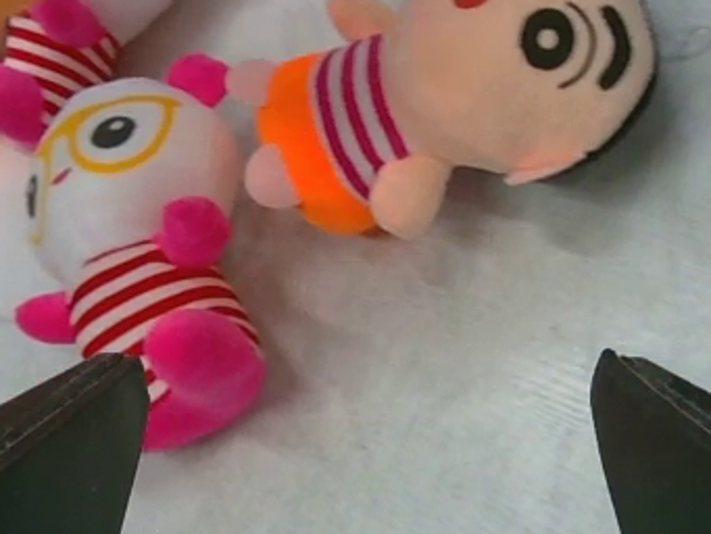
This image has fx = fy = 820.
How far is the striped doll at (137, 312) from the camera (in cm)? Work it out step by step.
Real size ≈ 17.7 cm
Opposite edges: (110, 83), (154, 450)
Size in the image = sqrt((154 - 110)^2 + (450 - 83)^2) = 370 px
Depth = focal length * real size / size in the image = 820 * 17.7 / 370 = 39.2 cm
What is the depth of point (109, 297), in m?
0.367
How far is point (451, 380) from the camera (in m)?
0.352
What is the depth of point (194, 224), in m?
0.353
